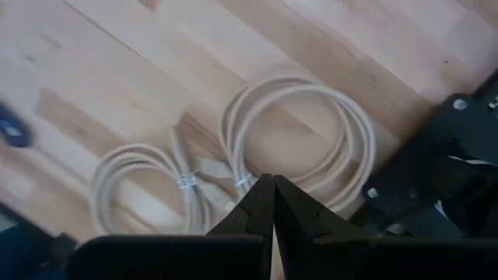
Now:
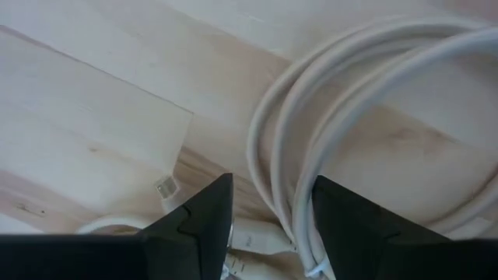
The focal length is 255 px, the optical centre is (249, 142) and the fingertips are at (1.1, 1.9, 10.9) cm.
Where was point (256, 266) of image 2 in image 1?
[210, 185]
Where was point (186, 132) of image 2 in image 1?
[187, 105]
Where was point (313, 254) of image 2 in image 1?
[240, 177]
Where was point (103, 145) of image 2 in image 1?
[141, 103]
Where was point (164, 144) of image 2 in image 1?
[176, 108]
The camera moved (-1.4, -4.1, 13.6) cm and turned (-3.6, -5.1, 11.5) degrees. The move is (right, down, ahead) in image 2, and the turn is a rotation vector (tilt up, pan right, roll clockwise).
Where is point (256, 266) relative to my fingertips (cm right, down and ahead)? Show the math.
In image 1: (210, 185)
Lens distortion: small
Without the rotation = (210, 185) rotated by (3.6, 5.1, -11.5) degrees = (241, 173)
Disparity in y = 173 - 266 = -93 px
Pixels from centre = 173 - 142 = 31 px
Depth = (focal length * move down - pixels from centre * move ahead) / disparity = (255 * (-4.1) - 31 * 13.6) / (-93) = (-1045.5 - 421.6) / (-93) = -1467.1 / (-93) = 15.8 cm
Right of the camera = (x - centre x) * depth / focal length = (256 - 249) * 15.8 / 255 = 0.4 cm
Down from the camera = (y - centre y) * depth / focal length = (266 - 142) * 15.8 / 255 = 7.7 cm
From the fingertips = (right, down, depth) - fingertips = (0.4, 7.7, 15.8) - (1.1, 1.9, 10.9) = (-0.7, 5.8, 4.9) cm
Would the fingertips close on that exact spot? no
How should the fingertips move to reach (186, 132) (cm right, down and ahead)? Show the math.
In image 1: (187, 105)
Lens distortion: small
Without the rotation = (187, 105) rotated by (3.6, 5.1, -11.5) degrees = (202, 100)
Disparity in y = 100 - 132 = -32 px
Pixels from centre = 100 - 142 = -42 px
Depth = (focal length * move down - pixels from centre * move ahead) / disparity = (255 * (-4.1) - (-42) * 13.6) / (-32) = (-1045.5 - (-571.2)) / (-32) = -474.3 / (-32) = 14.8 cm
Right of the camera = (x - centre x) * depth / focal length = (186 - 249) * 14.8 / 255 = -3.7 cm
Down from the camera = (y - centre y) * depth / focal length = (132 - 142) * 14.8 / 255 = -0.6 cm
From the fingertips = (right, down, depth) - fingertips = (-3.7, -0.6, 14.8) - (1.1, 1.9, 10.9) = (-4.8, -2.5, 3.9) cm
Would the fingertips close on that exact spot? no
